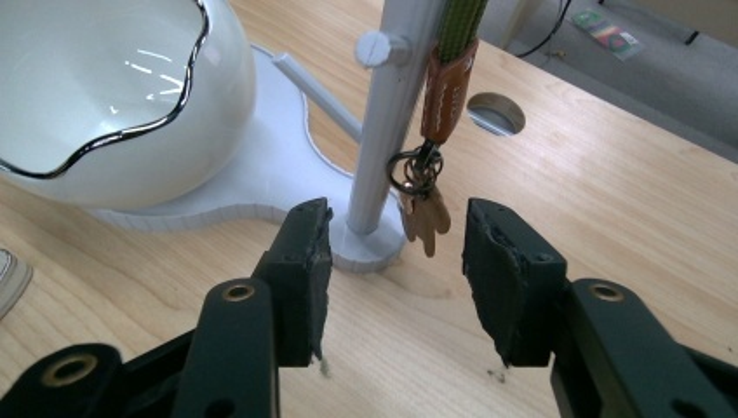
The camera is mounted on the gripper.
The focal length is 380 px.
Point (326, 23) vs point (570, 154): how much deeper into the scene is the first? Roughly 48mm.
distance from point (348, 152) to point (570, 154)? 176mm or so.
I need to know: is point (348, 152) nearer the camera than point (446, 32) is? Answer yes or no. No
